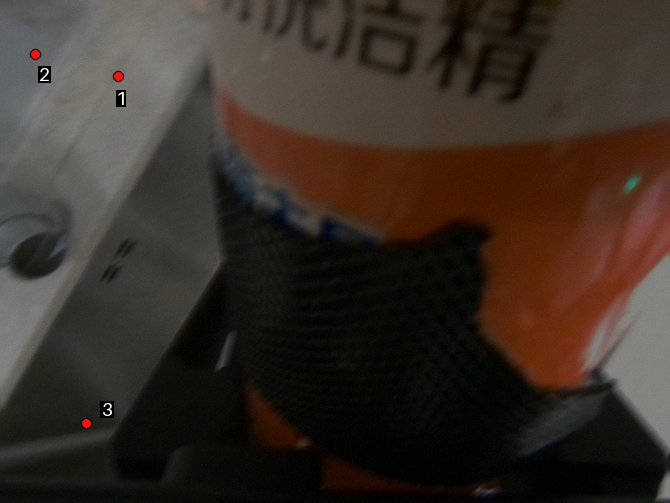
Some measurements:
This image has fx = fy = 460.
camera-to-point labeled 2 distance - 40.6 centimeters
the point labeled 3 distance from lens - 52.6 centimeters
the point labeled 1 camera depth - 46.7 centimeters
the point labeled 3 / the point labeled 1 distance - 39.8 centimeters
